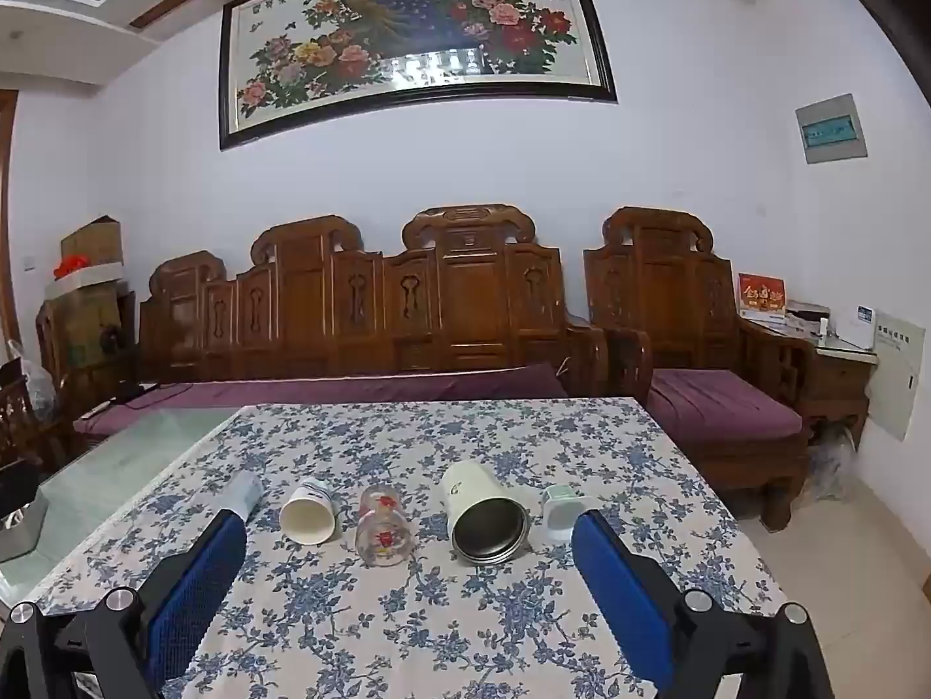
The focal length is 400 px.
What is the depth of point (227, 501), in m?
0.530
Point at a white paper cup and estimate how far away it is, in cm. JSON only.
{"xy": [307, 515], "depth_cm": 49.2}
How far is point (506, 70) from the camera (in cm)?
120.7
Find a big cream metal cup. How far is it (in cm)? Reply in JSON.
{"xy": [489, 524], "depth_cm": 46.0}
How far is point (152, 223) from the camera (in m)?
1.737
